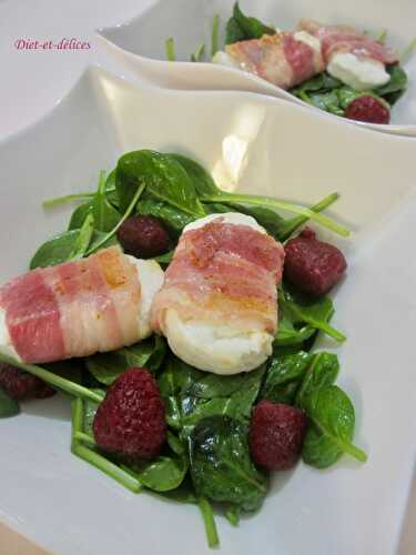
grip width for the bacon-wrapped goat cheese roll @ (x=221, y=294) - 3 centimetres
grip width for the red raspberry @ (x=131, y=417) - 2 centimetres
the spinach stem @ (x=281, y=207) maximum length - 5 centimetres
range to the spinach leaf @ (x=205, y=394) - 25 centimetres
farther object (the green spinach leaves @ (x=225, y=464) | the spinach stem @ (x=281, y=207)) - the spinach stem
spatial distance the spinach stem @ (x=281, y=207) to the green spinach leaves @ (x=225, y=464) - 9 centimetres
